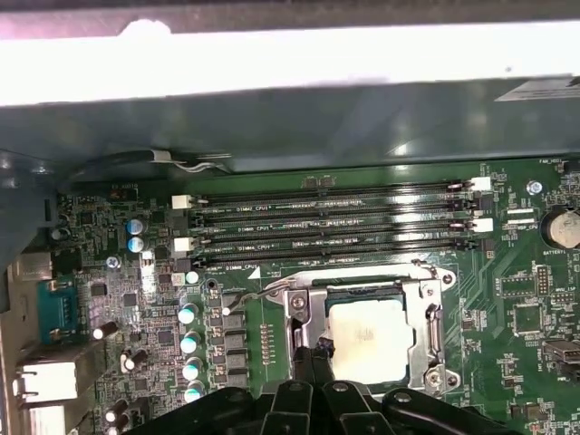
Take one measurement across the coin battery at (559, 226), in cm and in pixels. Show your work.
True size ≈ 2.3 cm
Edges: (559, 206), (559, 248)
Apparent size = 248 − 206 = 42 px
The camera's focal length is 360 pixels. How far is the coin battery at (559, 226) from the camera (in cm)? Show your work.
Depth = focal length × true size ÷ apparent size = 360 × 2.3 ÷ 42 = 19.7 cm
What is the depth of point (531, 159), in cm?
19.8
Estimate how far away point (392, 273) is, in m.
0.193
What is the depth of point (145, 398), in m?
0.189
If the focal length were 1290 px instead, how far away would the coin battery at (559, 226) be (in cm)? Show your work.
Depth = focal length × true size ÷ apparent size = 1290 × 2.3 ÷ 42 = 70.6 cm
